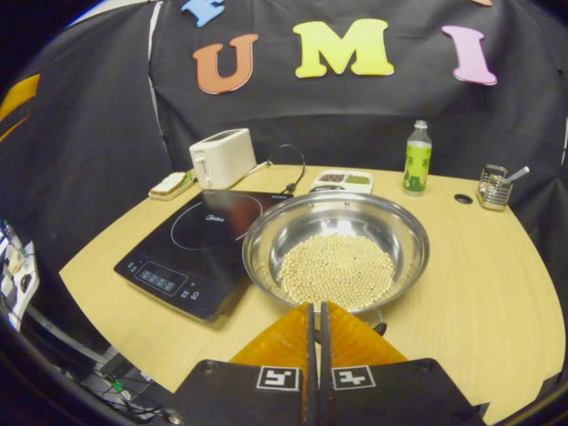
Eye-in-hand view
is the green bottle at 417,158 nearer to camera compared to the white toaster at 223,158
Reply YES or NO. YES
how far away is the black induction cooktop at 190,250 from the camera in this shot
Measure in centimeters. 38 cm
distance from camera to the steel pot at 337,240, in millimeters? 403 mm
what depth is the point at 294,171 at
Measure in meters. 0.76 m
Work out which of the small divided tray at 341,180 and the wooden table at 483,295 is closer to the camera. the wooden table
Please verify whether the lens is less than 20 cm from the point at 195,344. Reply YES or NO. NO
